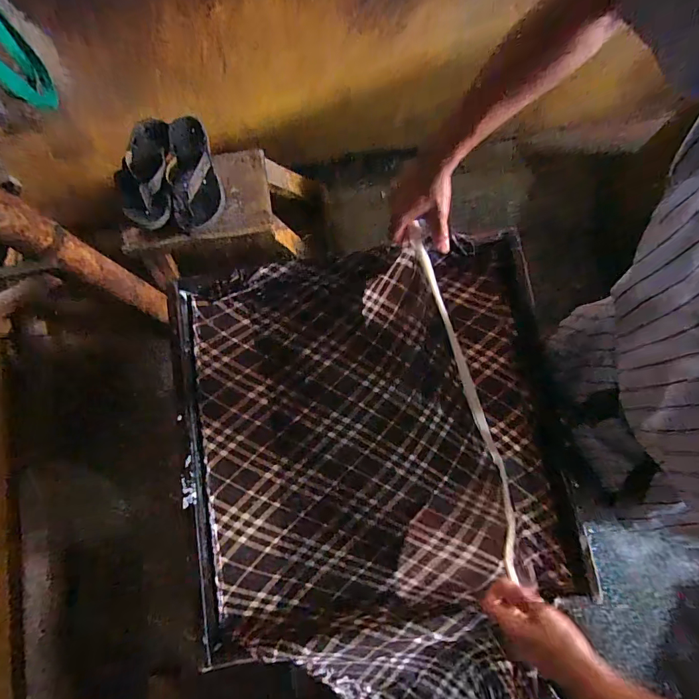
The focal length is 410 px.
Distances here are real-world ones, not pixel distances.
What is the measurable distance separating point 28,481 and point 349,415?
1074mm

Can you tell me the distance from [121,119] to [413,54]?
2.697ft

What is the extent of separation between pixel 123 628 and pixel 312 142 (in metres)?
1.71

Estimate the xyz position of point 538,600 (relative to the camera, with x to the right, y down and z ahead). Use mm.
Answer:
(224, 297, 487)

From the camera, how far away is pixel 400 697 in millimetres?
621

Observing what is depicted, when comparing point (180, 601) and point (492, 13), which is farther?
point (180, 601)

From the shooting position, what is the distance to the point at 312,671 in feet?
1.89

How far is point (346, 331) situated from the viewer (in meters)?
0.68

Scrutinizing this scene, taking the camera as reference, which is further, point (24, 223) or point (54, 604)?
point (54, 604)

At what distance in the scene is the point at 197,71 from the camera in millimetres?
1048

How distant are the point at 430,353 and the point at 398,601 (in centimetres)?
36.8

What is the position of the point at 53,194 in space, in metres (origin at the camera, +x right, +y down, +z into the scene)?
(-0.929, -0.486, 1.291)

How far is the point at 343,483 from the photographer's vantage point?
0.64 metres

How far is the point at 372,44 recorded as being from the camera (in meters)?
1.03

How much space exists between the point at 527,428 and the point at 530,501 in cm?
10.9

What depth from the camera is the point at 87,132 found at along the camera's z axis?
3.778ft

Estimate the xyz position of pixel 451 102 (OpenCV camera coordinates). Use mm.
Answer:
(341, -828, 1378)

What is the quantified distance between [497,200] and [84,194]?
1.42m

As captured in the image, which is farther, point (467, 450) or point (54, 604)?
point (54, 604)

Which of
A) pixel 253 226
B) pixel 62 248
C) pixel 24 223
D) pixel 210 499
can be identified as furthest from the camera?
pixel 253 226

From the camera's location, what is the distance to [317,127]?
135.6cm

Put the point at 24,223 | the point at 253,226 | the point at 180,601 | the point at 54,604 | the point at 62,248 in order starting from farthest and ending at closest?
1. the point at 180,601
2. the point at 54,604
3. the point at 253,226
4. the point at 62,248
5. the point at 24,223

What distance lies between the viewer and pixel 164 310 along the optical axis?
1.16 metres
